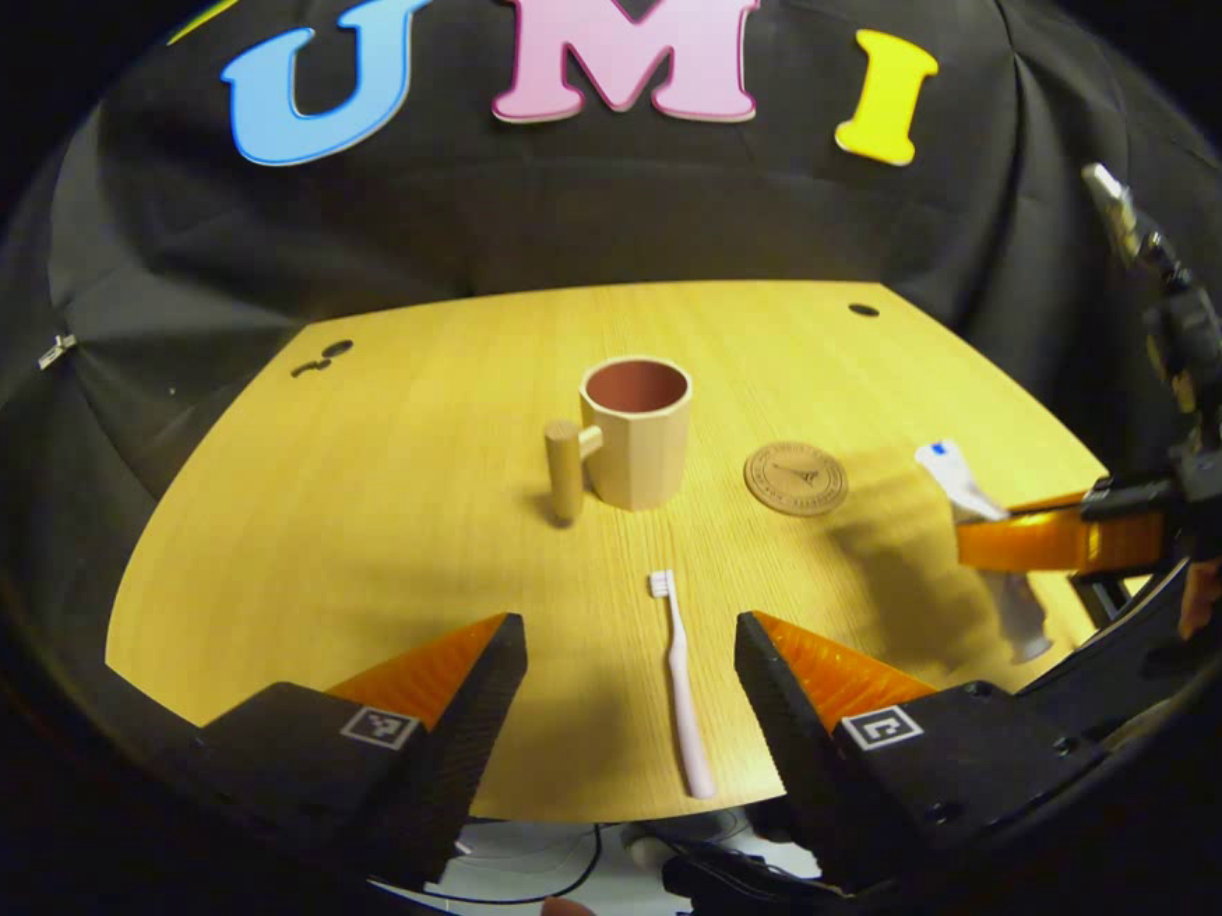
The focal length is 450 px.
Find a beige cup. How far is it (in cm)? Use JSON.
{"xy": [624, 446], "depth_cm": 29.1}
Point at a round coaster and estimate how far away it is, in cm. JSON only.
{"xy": [792, 471], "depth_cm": 36.1}
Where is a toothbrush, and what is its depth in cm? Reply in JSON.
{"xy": [662, 582], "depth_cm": 27.2}
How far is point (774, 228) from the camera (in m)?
0.61
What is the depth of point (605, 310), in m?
0.60
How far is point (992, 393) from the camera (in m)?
0.46
